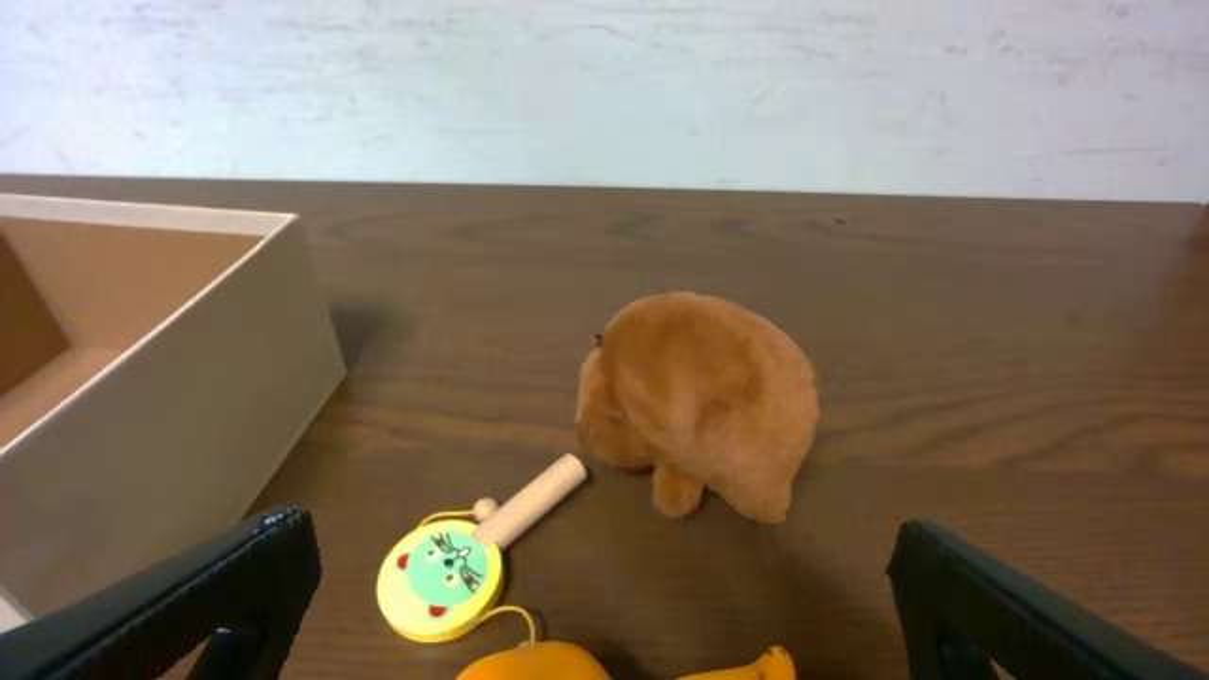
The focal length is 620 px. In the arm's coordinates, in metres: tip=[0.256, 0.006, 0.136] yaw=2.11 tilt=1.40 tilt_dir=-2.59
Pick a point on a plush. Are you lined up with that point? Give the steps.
Plush: at (699, 395)
Spot straight below the gripper: below the image
Error right in the image: about 0.036 m
Error up in the image: about 0.132 m
Image right, in the arm's axes = (cos(yaw), sin(yaw)) = (cos(2.11), sin(2.11)) = (-0.513, 0.858)
Image up, in the arm's axes = (-sin(yaw), cos(yaw)) = (-0.858, -0.513)
Move = error right * image right + error up * image up = 0.036 * (-0.513, 0.858) + 0.132 * (-0.858, -0.513) = (-0.132, -0.037) m
Goal = tip + move = (0.256, 0.006) + (-0.132, -0.037) = (0.124, -0.031) m
Distance to move = sqrt((-0.132)^2 + (-0.037)^2) = 0.137 m
Lined up (within 0.02 m)? 0.137 >= 0.02, so no
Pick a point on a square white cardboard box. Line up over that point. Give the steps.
Square white cardboard box: at (174, 367)
Spot straight below the gripper: below the image
Error right in the image: about -0.168 m
Error up in the image: about 0.127 m
Image right, in the arm's axes = (cos(yaw), sin(yaw)) = (cos(2.11), sin(2.11)) = (-0.513, 0.858)
Image up, in the arm's axes = (-sin(yaw), cos(yaw)) = (-0.858, -0.513)
Move = error right * image right + error up * image up = -0.168 * (-0.513, 0.858) + 0.127 * (-0.858, -0.513) = (-0.023, -0.209) m
Goal = tip + move = (0.256, 0.006) + (-0.023, -0.209) = (0.233, -0.203) m
Distance to move = sqrt((-0.023)^2 + (-0.209)^2) = 0.210 m
Lined up before moving (within 0.02 m)? 0.210 >= 0.02, so no
